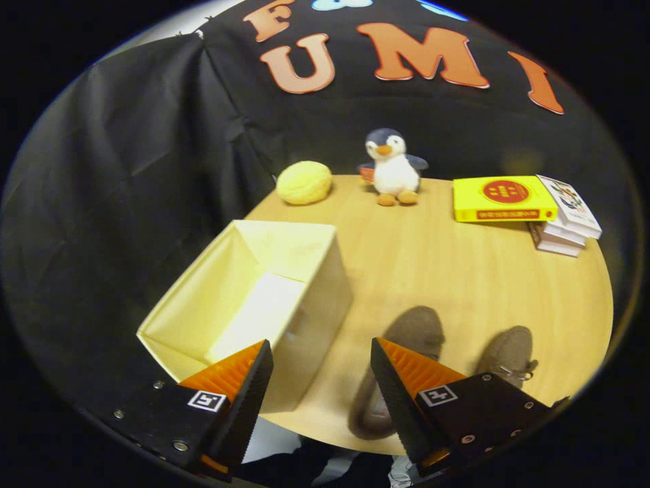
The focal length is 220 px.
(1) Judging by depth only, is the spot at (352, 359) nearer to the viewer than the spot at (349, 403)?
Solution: nope
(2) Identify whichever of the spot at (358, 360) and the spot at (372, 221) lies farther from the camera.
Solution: Between the spot at (358, 360) and the spot at (372, 221), the object deeper in the scene is the spot at (372, 221).
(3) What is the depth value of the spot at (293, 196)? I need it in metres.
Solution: The spot at (293, 196) has a depth from the camera of 0.628 meters.
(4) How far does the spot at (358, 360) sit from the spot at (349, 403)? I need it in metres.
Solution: The distance from the spot at (349, 403) to the spot at (358, 360) is 0.082 meters.
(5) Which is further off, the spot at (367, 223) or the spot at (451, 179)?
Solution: Comparing the spot at (451, 179) and the spot at (367, 223), the more distant object is the spot at (451, 179).
